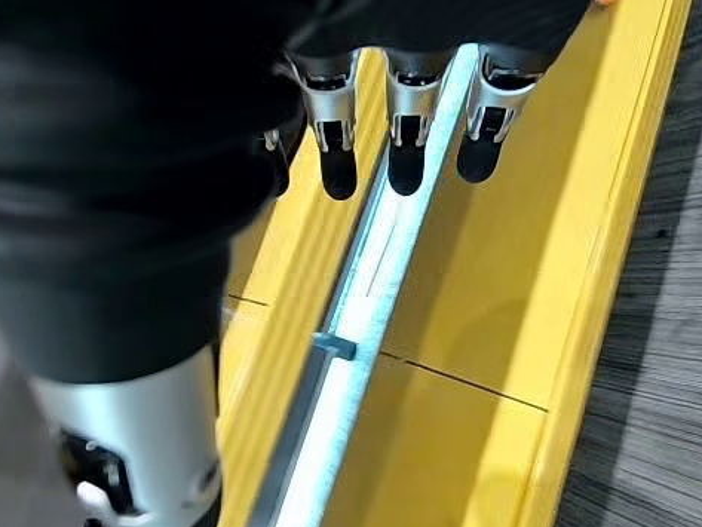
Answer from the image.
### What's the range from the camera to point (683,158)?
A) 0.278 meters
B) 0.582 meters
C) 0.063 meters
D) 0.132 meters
B)

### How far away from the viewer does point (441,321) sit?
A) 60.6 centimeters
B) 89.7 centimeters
A)

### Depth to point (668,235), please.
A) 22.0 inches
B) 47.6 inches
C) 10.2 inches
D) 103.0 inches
A)

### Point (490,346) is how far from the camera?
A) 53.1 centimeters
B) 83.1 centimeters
A)

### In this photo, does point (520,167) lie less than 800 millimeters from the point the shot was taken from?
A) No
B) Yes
B)

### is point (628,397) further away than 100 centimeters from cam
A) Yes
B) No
B)

